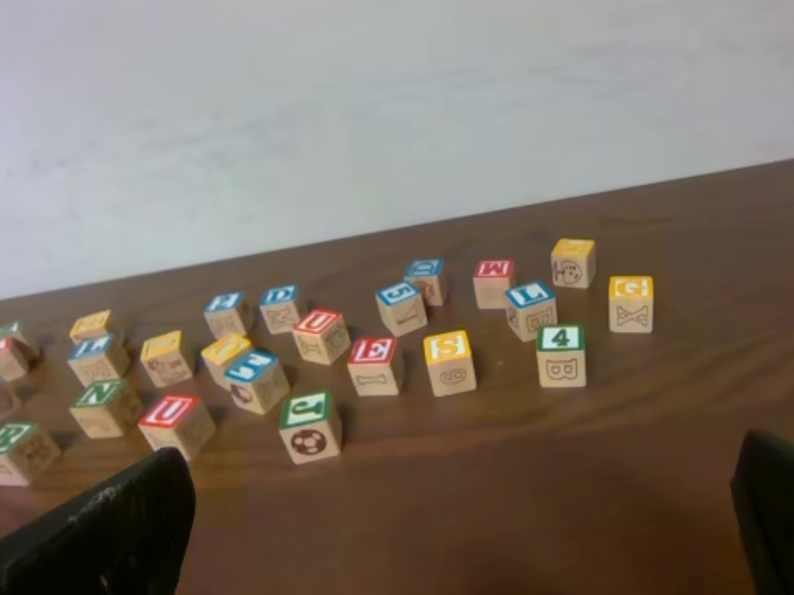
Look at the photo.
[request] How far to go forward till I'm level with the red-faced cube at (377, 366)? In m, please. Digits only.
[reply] 0.238
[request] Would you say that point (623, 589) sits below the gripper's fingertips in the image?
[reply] yes
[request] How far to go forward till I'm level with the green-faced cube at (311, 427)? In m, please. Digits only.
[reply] 0.189
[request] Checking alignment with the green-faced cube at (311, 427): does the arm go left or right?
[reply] left
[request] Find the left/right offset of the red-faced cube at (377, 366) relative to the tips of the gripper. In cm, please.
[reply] 5.1 to the left
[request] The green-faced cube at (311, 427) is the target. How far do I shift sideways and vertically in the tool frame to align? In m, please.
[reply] 0.085 to the left and 0.136 down
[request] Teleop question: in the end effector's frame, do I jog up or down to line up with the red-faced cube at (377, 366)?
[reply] down
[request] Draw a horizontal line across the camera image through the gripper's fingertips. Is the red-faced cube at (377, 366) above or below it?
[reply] above
